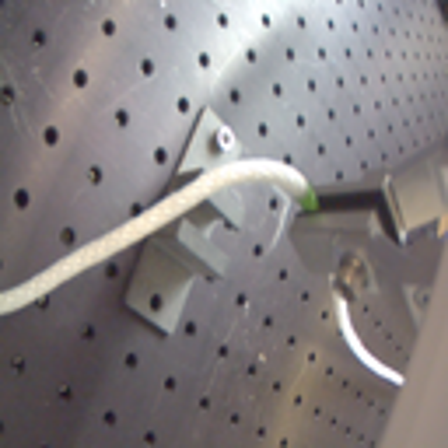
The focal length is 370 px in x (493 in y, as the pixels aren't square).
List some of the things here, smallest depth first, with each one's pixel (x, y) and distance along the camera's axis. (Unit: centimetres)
- gray plastic bracket: [180, 253]; 17.1 cm
- metal screw: [225, 138]; 19.8 cm

